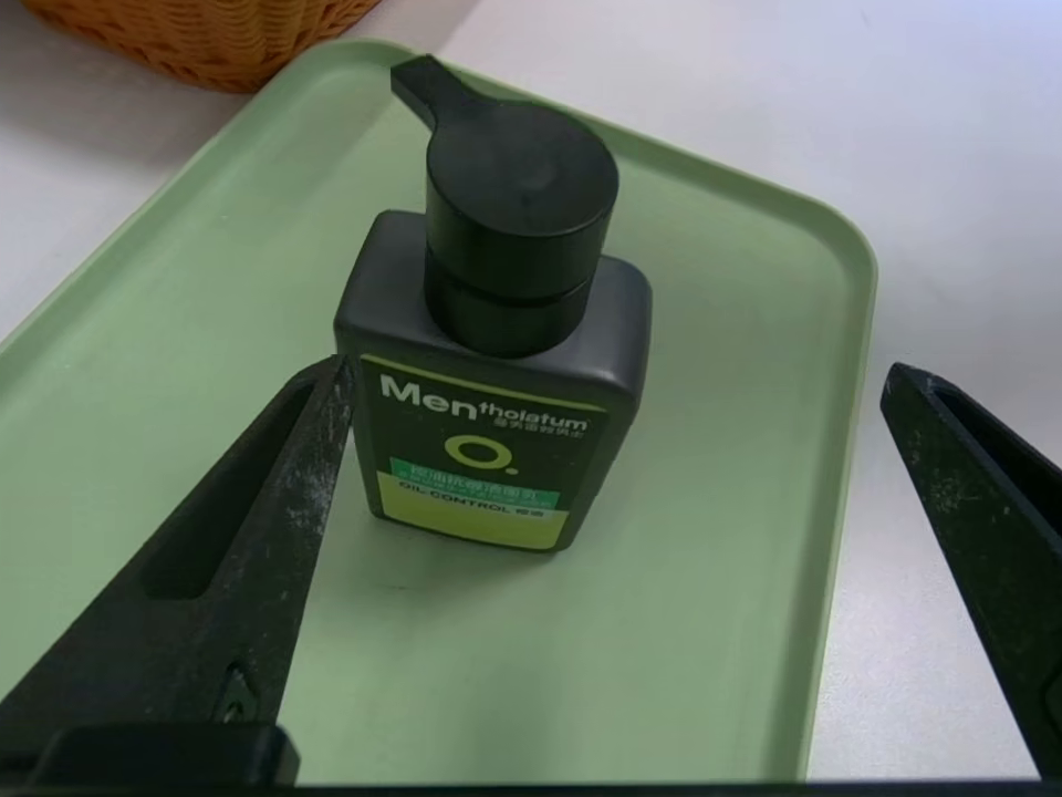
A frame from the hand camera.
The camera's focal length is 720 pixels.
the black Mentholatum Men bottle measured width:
0.061 m
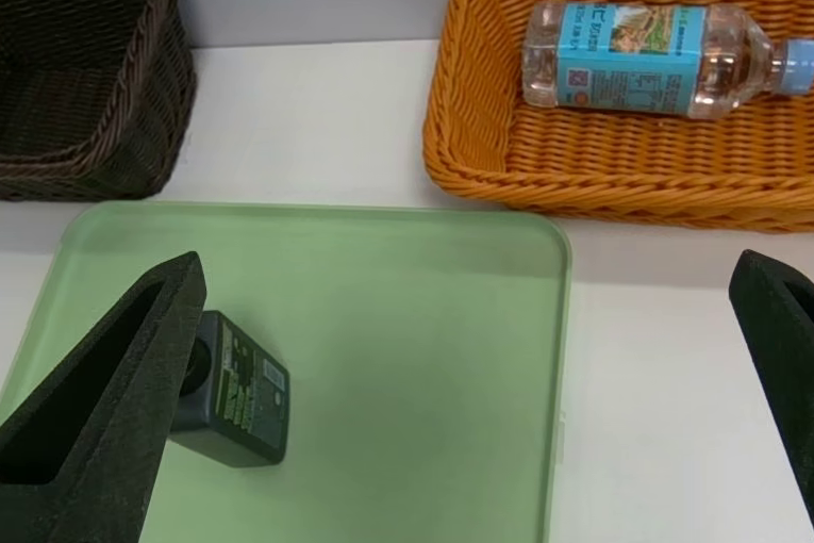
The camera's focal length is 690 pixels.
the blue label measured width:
0.084 m
